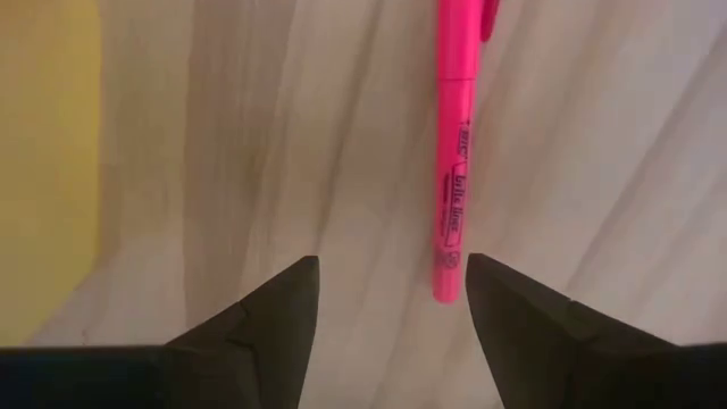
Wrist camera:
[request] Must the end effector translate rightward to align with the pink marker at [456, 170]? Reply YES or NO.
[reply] YES
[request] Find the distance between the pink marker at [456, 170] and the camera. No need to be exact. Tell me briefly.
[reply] The depth is 0.11 meters.
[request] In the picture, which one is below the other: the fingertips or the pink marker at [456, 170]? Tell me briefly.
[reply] In the picture, the fingertips are below the pink marker at [456, 170].
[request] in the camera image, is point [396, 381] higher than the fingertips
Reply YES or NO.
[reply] NO.
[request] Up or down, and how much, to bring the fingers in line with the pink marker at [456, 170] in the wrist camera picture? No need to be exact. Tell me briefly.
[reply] 0.03 meters up in the wrist view.
